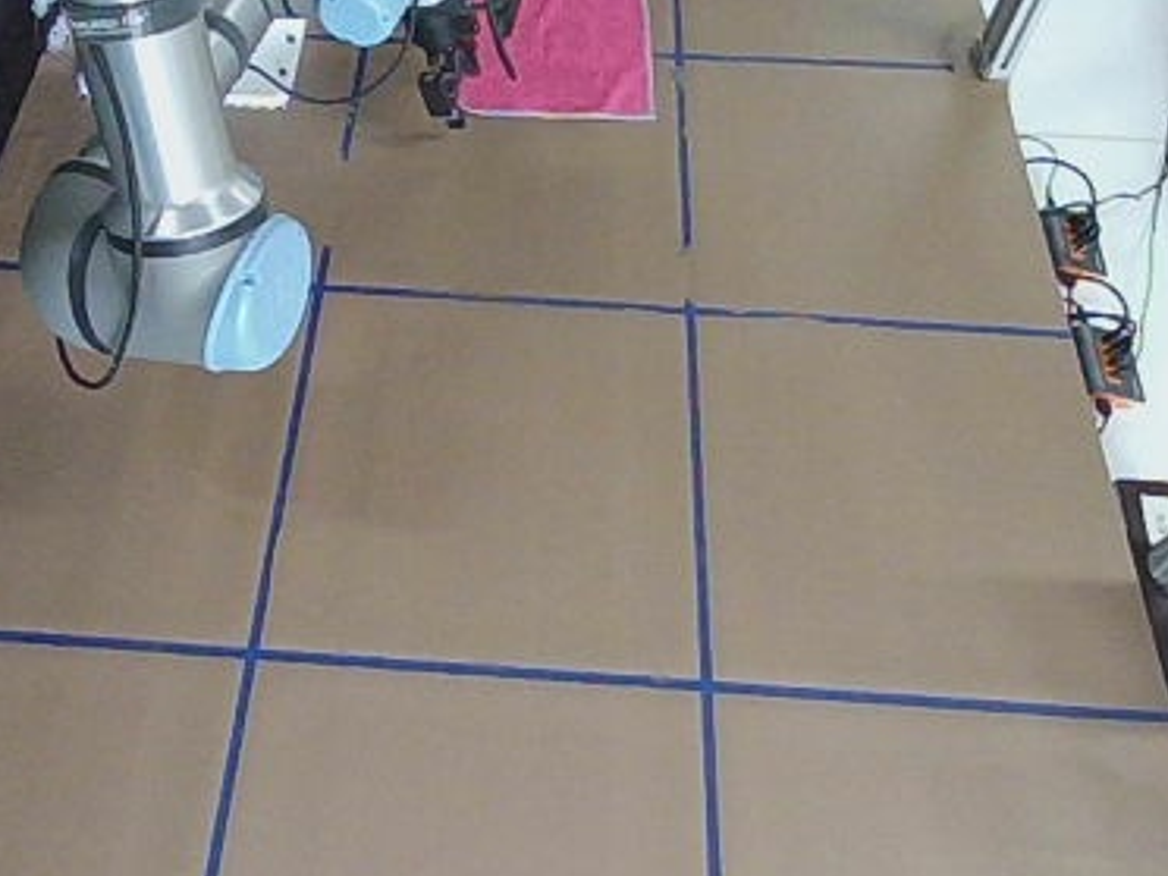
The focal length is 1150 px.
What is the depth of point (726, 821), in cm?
94.2
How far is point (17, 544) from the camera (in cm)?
108.4
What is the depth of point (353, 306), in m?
1.238
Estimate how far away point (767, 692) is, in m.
1.003
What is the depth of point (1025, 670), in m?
1.010
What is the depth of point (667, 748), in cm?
97.5
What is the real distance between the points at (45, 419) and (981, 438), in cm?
93.7
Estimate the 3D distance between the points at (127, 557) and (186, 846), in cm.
26.5
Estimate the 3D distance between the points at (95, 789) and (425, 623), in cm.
30.6
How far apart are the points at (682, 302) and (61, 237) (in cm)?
65.9
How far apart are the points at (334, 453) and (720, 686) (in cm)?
42.0
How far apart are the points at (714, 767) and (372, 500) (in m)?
0.388
